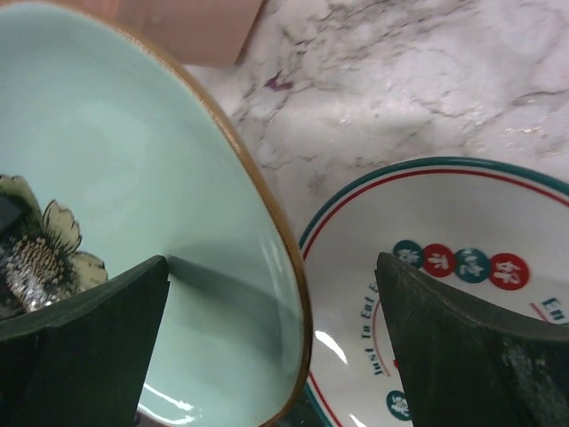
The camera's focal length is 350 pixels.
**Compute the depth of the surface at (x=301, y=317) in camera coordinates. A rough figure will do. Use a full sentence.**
The range from the camera to the surface at (x=301, y=317) is 11 cm.

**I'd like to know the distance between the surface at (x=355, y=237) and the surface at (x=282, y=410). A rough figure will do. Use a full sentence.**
The actual distance between the surface at (x=355, y=237) and the surface at (x=282, y=410) is close to 12 cm.

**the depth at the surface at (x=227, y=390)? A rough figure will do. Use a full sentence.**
Seen from the camera, the surface at (x=227, y=390) lies at a depth of 16 cm.

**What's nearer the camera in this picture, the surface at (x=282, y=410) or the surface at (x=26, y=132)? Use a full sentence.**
Of the surface at (x=282, y=410) and the surface at (x=26, y=132), nearest the camera position is the surface at (x=282, y=410).

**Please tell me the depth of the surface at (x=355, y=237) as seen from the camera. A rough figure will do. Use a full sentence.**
The estimated depth of the surface at (x=355, y=237) from the camera is 22 cm.

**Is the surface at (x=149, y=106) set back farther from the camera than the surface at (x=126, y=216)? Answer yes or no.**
No.

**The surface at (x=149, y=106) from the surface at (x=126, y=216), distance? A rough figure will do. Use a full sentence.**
The 3D distance between the surface at (x=149, y=106) and the surface at (x=126, y=216) comes to 6 cm.

